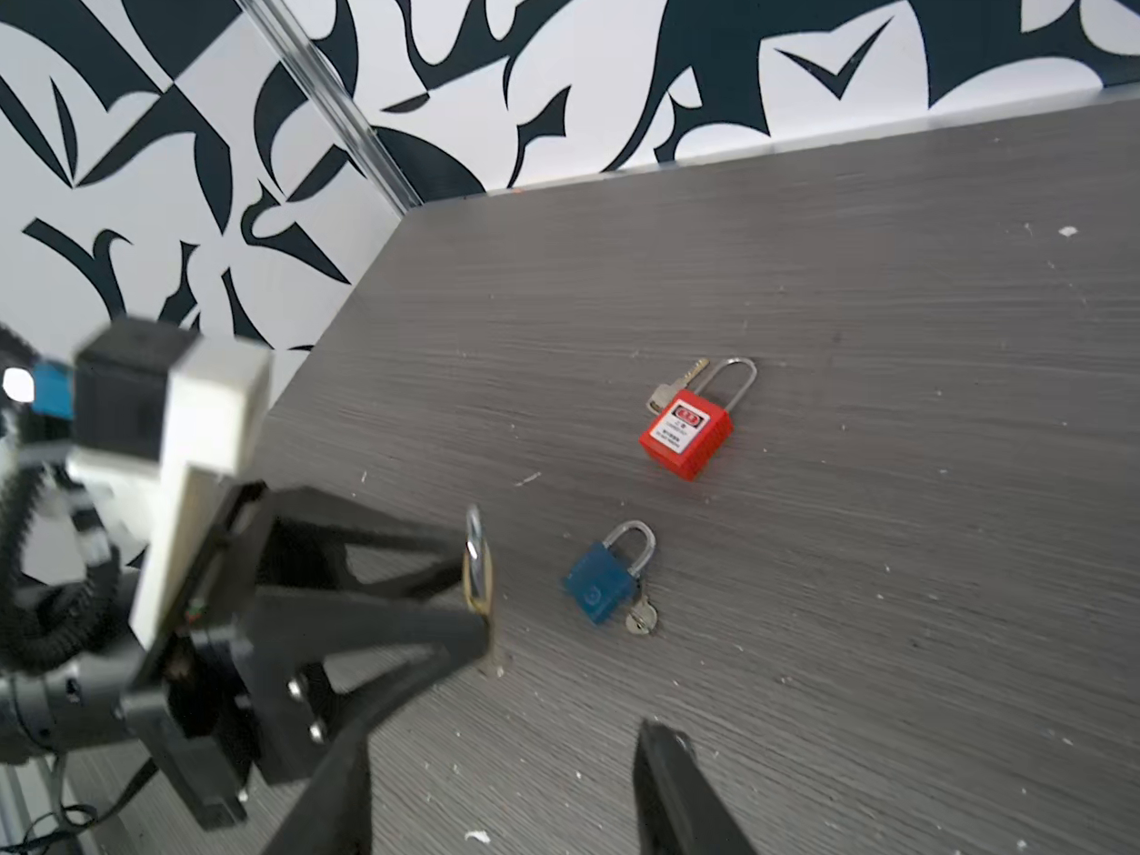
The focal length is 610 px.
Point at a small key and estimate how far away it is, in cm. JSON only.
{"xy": [664, 390], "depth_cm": 44.3}
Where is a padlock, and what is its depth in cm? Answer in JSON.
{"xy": [603, 584], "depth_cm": 36.5}
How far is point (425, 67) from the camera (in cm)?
72.3
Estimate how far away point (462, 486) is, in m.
0.50
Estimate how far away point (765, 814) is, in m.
0.27
